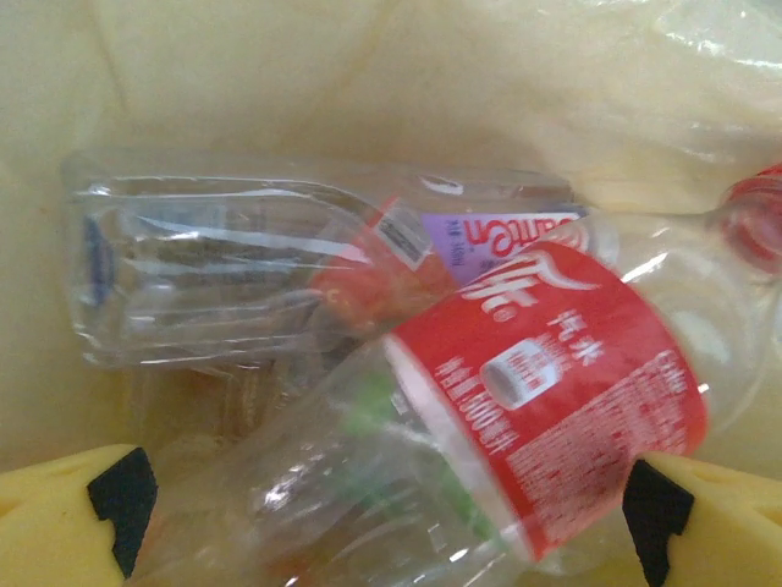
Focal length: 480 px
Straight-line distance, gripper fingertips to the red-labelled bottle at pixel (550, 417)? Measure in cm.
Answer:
3.4 cm
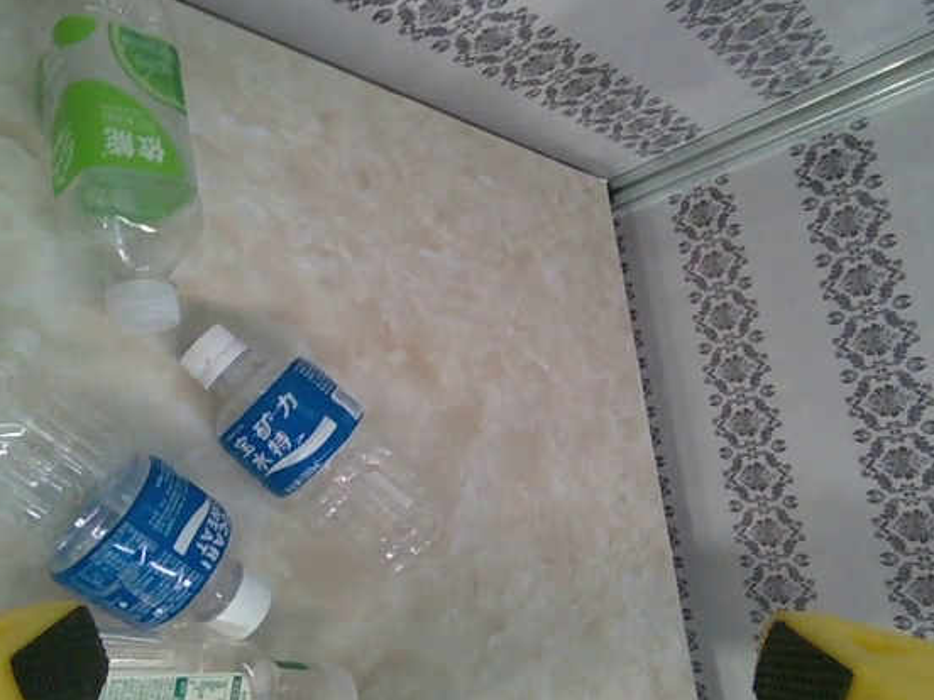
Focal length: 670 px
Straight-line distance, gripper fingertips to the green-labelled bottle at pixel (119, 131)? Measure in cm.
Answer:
28.5 cm
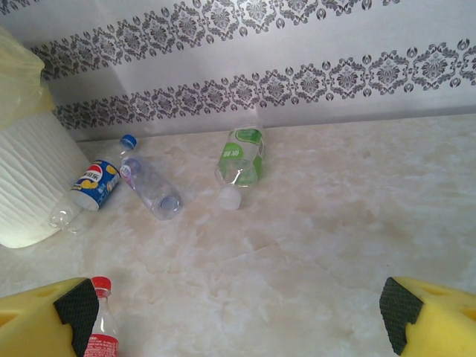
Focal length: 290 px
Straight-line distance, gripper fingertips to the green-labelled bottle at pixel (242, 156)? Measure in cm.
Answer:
34.7 cm
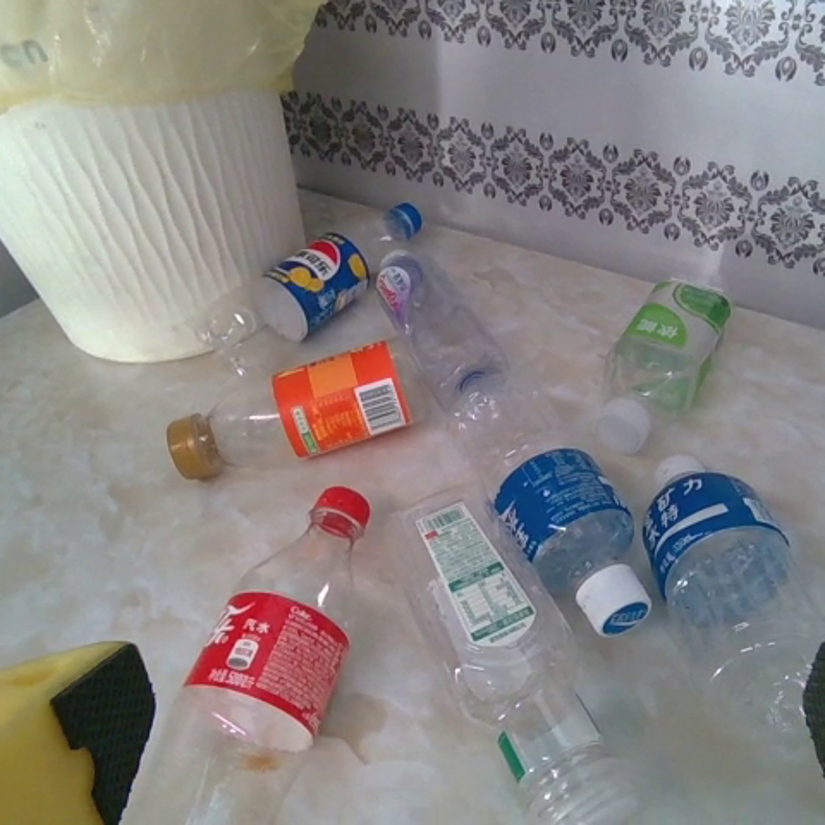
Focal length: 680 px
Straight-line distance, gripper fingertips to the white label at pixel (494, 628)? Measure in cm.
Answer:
20.4 cm
